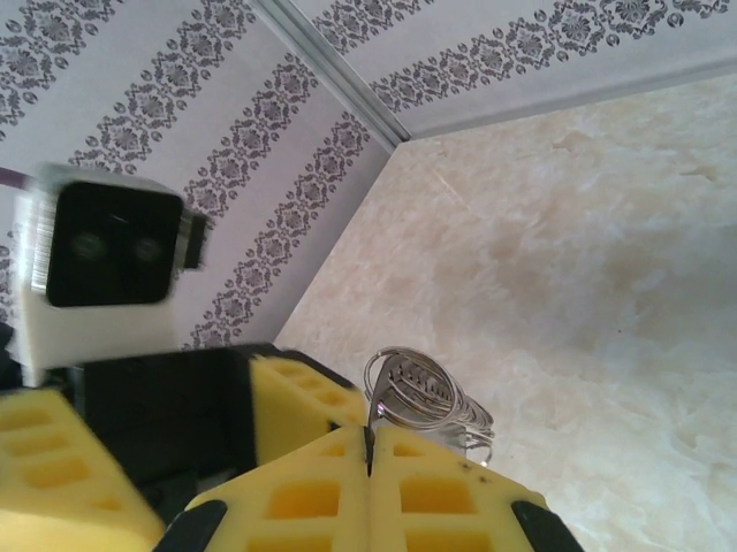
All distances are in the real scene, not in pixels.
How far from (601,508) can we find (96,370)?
300 millimetres

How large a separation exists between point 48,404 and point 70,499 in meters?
0.039

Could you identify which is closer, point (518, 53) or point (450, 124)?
point (518, 53)

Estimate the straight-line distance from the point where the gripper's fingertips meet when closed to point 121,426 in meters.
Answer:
0.100

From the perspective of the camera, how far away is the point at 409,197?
0.681 m

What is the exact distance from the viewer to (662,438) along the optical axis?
28.5 centimetres

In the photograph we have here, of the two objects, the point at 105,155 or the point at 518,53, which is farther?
the point at 105,155

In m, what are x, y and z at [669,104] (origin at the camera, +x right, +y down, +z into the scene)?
(0.289, -0.170, 0.431)

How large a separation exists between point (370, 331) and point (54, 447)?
47.1cm

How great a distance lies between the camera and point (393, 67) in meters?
0.705

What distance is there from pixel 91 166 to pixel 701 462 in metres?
0.717

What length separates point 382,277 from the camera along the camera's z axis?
2.007 feet

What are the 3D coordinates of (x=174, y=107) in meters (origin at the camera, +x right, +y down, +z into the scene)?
(-0.283, -0.252, 0.654)

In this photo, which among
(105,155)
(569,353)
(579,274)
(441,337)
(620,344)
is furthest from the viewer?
(105,155)

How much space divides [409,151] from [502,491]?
74.8 centimetres

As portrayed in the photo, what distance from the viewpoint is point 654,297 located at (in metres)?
0.339

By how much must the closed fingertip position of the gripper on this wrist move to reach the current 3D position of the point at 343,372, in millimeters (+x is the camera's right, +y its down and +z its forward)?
(-31, 77, 463)

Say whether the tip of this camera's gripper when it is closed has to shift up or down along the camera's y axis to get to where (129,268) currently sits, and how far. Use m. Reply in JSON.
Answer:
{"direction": "up", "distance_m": 0.040}

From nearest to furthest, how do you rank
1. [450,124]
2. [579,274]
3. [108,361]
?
[108,361] → [579,274] → [450,124]

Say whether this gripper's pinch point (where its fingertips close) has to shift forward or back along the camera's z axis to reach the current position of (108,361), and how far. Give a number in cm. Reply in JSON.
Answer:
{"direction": "forward", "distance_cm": 5.5}

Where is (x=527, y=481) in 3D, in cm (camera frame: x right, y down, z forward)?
(11.6, 14.7, 32.9)

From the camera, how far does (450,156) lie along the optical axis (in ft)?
2.175

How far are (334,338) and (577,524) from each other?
37.6cm

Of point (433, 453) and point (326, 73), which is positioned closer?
point (433, 453)

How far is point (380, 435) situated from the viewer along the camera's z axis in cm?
8.6

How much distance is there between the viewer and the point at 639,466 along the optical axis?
0.938ft

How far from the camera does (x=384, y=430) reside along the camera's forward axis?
0.088 m
